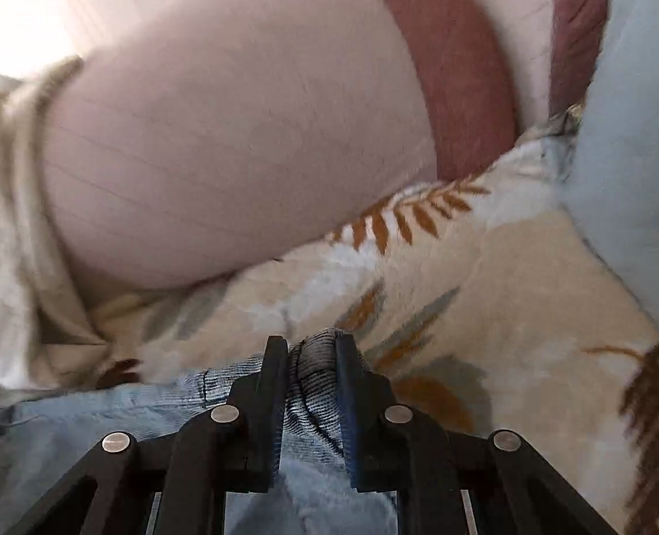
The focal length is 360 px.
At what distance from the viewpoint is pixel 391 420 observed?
7.5 centimetres

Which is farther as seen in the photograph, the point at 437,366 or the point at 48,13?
the point at 48,13

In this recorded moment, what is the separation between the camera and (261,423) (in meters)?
0.077

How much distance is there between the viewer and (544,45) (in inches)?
8.10

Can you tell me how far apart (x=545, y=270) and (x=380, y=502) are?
16.2 centimetres

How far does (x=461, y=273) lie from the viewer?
0.691ft

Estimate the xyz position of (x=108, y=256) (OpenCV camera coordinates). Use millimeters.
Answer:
(-184, -8, 257)

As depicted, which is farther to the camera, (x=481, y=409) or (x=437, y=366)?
(x=437, y=366)

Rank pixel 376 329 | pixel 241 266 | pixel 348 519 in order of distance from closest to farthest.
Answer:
pixel 348 519 < pixel 376 329 < pixel 241 266

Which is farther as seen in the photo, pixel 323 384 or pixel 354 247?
pixel 354 247

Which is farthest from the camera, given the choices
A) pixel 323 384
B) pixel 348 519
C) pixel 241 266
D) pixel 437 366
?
pixel 241 266

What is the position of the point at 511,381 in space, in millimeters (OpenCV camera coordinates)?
(95, 59, 161)

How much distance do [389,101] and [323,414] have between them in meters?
0.207

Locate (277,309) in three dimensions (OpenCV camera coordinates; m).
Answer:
(-0.035, 0.029, 0.241)

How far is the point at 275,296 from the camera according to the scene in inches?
9.85

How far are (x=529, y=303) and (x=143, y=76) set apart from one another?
0.307m

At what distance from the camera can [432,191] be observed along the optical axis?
10.09 inches

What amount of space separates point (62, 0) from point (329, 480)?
62.1cm

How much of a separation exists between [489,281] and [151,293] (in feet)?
0.871

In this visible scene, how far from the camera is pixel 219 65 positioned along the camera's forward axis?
21.4 cm

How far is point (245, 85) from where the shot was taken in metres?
0.219

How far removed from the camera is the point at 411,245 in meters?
0.235

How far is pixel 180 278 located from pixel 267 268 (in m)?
0.076
